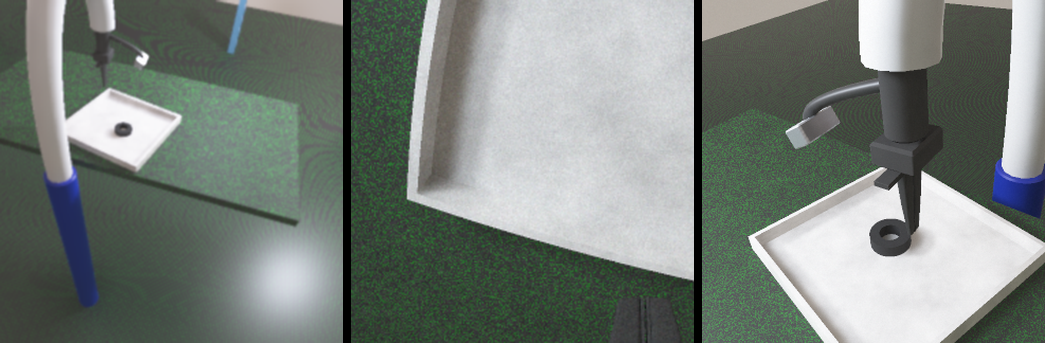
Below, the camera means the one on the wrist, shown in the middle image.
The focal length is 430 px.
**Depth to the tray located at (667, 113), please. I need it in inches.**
8.7 in

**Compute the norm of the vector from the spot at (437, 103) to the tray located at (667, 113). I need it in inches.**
5.2 in

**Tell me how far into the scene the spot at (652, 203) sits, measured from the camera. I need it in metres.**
0.255 m

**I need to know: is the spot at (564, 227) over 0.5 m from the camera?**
no

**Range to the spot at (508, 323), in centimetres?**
35.4 cm

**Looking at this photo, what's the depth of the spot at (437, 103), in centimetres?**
24.8 cm

